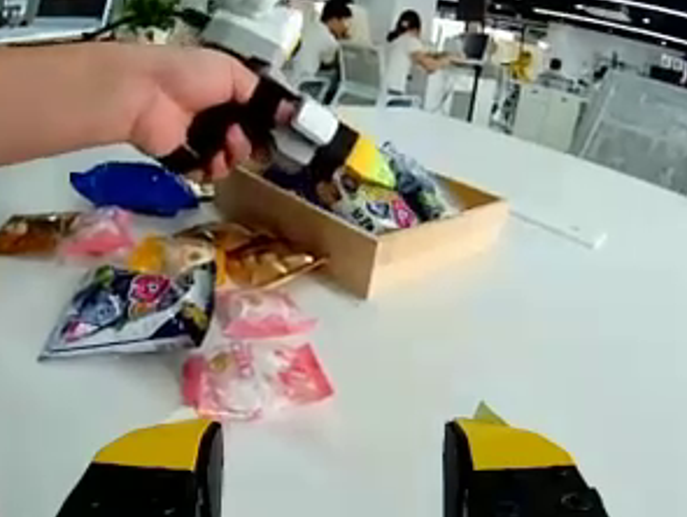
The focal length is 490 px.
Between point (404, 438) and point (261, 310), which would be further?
point (261, 310)

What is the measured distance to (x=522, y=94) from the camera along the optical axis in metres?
5.028

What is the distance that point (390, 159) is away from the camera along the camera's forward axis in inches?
15.19

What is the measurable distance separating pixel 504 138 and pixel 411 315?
35.10 inches

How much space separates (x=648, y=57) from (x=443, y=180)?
5880 millimetres

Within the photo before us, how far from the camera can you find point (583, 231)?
54.8cm

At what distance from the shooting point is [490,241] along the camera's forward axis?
0.457 m

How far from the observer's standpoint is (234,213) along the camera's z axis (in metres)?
0.433

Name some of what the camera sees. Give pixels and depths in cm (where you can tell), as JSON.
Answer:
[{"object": "box", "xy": [401, 250], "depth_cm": 34.8}, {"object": "colourful candy packet", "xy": [138, 310]}, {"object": "blue packet", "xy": [133, 187], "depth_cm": 38.9}, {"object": "brown packet", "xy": [38, 236], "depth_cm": 31.7}]

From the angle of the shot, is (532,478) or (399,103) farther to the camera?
(399,103)

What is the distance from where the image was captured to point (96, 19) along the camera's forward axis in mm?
775

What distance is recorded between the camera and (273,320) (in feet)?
0.860

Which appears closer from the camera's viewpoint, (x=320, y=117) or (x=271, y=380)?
(x=271, y=380)

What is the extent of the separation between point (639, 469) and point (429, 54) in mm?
3445

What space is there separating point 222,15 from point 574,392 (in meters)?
0.352

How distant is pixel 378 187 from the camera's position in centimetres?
37.4

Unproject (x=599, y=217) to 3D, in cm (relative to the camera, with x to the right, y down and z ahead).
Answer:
(35.6, -4.8, 61.5)

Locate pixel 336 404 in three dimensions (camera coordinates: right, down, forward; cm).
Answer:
(-0.3, 7.4, 24.3)
